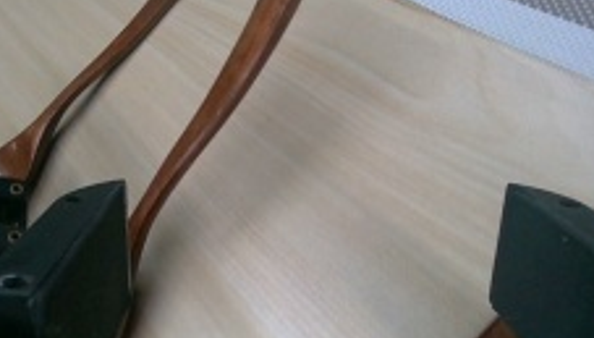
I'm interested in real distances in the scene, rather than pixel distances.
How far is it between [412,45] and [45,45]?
222mm

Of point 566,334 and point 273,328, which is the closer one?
point 566,334

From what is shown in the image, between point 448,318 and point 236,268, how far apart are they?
0.245 feet

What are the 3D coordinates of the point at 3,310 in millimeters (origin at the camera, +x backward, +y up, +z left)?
(-63, -16, 34)

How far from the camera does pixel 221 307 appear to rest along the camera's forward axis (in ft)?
0.643

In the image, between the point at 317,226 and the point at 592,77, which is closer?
the point at 592,77

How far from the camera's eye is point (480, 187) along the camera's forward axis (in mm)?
173

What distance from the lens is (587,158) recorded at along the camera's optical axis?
162mm

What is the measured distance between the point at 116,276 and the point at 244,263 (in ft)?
0.360

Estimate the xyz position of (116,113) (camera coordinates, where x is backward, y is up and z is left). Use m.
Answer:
(-0.265, 0.026, 0.086)

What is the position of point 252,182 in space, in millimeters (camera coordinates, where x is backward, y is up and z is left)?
(-212, -5, 17)

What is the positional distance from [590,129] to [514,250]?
85 mm

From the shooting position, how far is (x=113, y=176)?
24.9 centimetres

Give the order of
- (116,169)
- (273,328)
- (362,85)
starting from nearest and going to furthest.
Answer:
(273,328) → (362,85) → (116,169)

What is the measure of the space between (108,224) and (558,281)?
68 mm

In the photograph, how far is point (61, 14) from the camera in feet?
1.071

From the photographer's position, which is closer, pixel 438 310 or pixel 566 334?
pixel 566 334

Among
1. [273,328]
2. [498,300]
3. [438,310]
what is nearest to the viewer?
[498,300]

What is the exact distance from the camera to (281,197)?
20.3cm

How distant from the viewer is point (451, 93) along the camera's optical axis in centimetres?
19.0

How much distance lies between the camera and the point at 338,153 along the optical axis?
0.655 feet

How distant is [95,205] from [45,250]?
14mm

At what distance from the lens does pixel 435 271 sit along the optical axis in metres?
0.168
